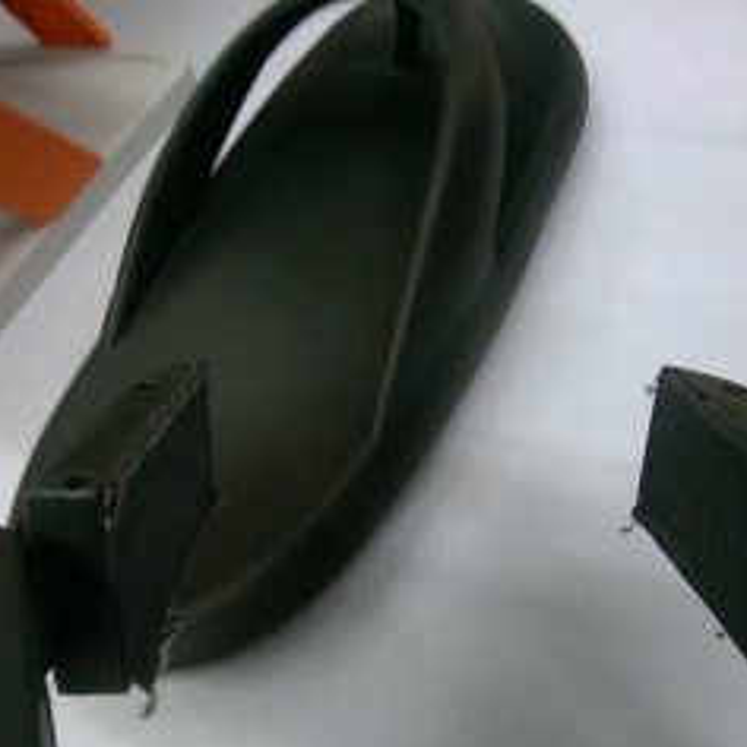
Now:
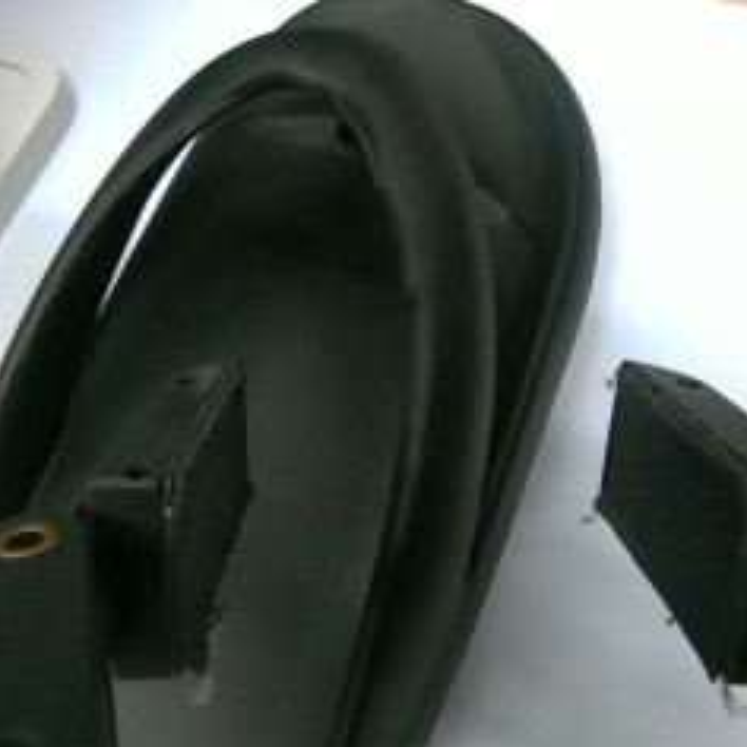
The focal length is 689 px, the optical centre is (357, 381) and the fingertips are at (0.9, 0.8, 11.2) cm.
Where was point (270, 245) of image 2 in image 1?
[343, 123]
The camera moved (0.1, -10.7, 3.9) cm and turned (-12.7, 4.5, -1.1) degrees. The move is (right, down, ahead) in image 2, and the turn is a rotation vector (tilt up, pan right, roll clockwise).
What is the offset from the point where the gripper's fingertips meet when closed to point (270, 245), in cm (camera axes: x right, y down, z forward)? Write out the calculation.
Same point in image 1: (343, 123)
Lens distortion: small
With the camera's turn undone = (343, 123) rotated by (12.7, -4.5, 1.1) degrees = (291, -73)
Shift in y = -73 − 245 = -318 px
Pixels from centre = -73 − 381 = -454 px
Depth = (focal length × move down − pixels from centre × move ahead) ÷ shift = (689 × (-10.7) − (-454) × 3.9) ÷ (-318) = (-7372.3 − (-1770.6)) ÷ (-318) = -5601.7 ÷ (-318) = 17.6 cm
Right of the camera = (x − centre x) × depth ÷ focal length = (270 − 357) × 17.6 ÷ 689 = -2.2 cm
Down from the camera = (y − centre y) × depth ÷ focal length = (245 − 381) × 17.6 ÷ 689 = -3.5 cm
Offset = (right, down, depth) − fingertips = (-2.2, -3.5, 17.6) − (0.9, 0.8, 11.2) = (-3.1, -4.3, 6.4) cm
Between the fingers? no
